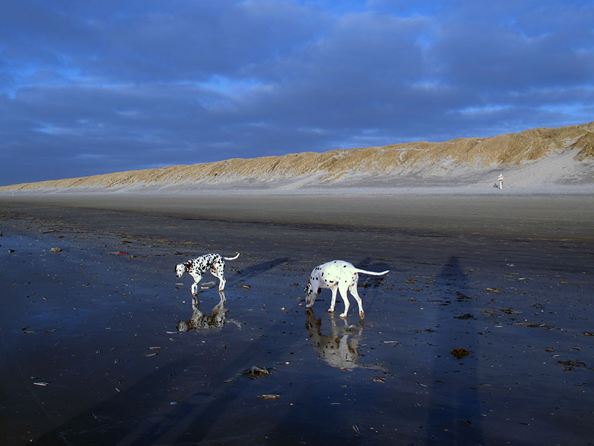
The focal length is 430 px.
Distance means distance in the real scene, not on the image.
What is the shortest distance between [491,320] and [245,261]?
24.9 feet

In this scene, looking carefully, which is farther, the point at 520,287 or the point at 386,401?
the point at 520,287

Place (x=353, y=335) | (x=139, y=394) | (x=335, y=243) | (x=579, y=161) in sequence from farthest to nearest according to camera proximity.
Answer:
(x=579, y=161) > (x=335, y=243) > (x=353, y=335) > (x=139, y=394)

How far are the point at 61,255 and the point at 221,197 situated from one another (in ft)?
171

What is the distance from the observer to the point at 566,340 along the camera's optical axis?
652 cm

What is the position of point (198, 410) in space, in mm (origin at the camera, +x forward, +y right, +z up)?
(4564, -1057, -2001)

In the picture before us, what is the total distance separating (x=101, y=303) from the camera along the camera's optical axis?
28.4 feet

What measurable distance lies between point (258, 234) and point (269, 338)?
1330cm

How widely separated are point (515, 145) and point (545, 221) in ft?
209

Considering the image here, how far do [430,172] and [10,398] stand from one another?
76.8 meters

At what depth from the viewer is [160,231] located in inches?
866

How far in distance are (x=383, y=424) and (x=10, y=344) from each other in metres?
5.60

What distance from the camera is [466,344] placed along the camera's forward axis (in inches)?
255

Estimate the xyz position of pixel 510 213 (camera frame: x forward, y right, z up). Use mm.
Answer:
(26718, 12879, 523)

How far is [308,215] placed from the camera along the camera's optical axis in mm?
30040

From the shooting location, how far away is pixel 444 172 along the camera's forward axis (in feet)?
244

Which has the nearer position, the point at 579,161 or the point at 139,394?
the point at 139,394

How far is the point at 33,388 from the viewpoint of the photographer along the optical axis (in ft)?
16.5

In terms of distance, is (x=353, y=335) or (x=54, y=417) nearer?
(x=54, y=417)

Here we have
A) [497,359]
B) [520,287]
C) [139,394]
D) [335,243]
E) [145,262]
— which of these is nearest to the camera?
[139,394]

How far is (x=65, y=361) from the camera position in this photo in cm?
585

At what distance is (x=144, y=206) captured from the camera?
4599cm

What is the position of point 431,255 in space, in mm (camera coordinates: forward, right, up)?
(13950, 4249, -1026)
